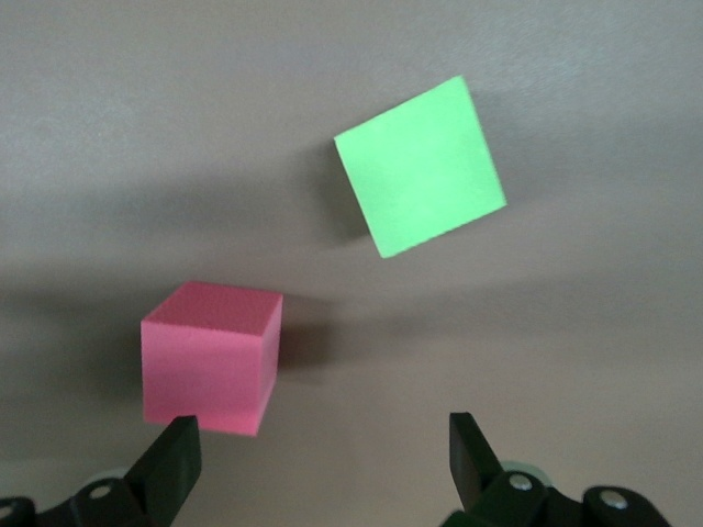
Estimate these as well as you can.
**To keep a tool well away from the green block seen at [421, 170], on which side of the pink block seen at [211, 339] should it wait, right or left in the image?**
left

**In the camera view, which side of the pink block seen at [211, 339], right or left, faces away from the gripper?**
left

